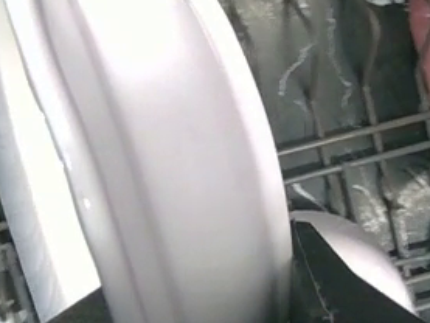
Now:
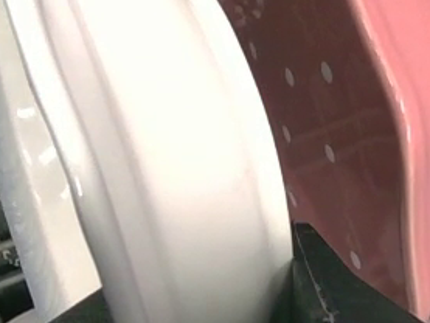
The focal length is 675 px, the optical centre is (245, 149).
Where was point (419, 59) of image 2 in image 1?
out of view
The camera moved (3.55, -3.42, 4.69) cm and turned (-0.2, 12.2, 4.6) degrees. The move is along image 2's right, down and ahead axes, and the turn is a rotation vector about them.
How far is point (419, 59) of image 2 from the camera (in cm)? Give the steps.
In image 1: out of view, so can't triangulate
Depth ~ 13.3 cm
